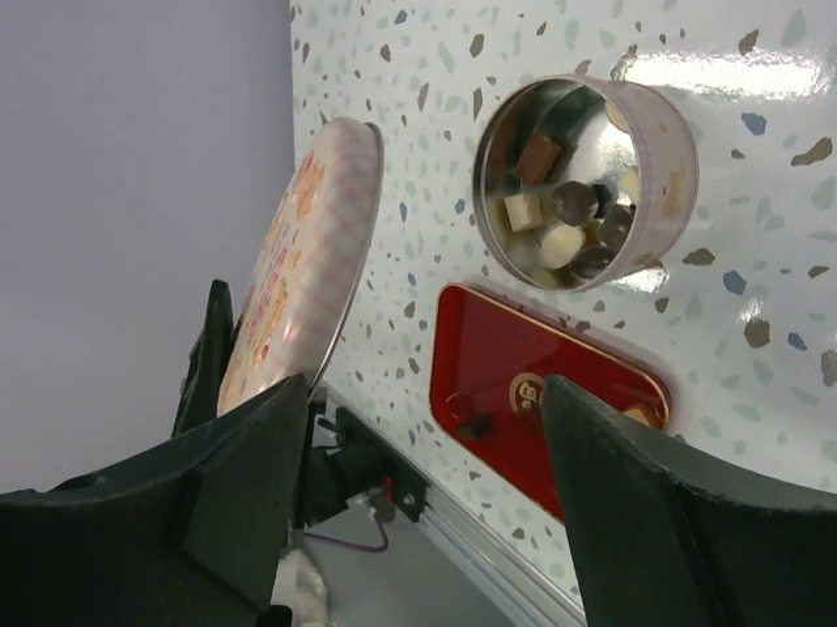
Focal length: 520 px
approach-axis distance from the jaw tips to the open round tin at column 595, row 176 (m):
0.23
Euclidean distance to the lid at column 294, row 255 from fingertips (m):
0.06
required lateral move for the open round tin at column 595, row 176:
right
